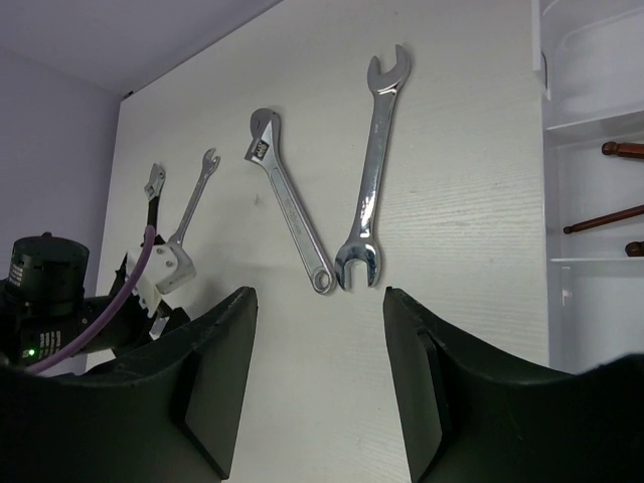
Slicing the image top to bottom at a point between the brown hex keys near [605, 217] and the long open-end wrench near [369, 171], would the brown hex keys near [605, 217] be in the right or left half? Right
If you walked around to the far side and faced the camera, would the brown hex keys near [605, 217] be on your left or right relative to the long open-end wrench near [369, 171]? Left
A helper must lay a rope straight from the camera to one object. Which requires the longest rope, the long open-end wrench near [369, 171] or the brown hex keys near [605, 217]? The long open-end wrench
